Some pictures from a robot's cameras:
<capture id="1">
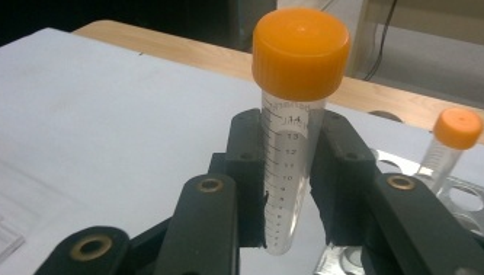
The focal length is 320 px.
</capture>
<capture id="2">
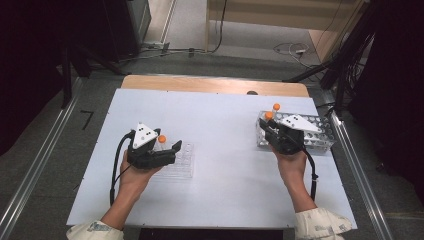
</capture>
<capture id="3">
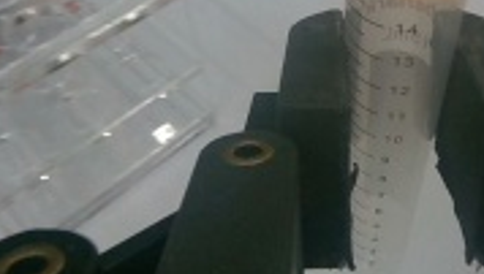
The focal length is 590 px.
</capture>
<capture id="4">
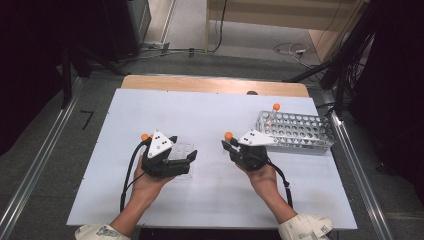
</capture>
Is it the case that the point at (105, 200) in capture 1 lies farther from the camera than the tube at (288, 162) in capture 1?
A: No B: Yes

B: Yes

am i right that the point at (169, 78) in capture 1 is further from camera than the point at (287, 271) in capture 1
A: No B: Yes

B: Yes

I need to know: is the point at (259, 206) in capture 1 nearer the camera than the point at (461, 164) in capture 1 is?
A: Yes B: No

A: Yes

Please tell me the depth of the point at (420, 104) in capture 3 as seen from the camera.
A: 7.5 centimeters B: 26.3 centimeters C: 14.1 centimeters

A: 7.5 centimeters

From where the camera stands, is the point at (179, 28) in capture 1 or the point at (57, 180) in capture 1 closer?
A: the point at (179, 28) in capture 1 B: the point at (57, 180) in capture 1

B: the point at (57, 180) in capture 1

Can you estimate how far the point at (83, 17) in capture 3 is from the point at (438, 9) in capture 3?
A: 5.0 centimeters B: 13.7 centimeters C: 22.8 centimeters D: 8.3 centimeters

B: 13.7 centimeters

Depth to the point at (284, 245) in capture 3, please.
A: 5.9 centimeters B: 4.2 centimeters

A: 5.9 centimeters

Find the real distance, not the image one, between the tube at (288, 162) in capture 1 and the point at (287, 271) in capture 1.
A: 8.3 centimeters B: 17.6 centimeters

B: 17.6 centimeters

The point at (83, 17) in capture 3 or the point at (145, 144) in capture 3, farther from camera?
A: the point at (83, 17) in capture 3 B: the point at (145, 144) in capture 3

B: the point at (145, 144) in capture 3

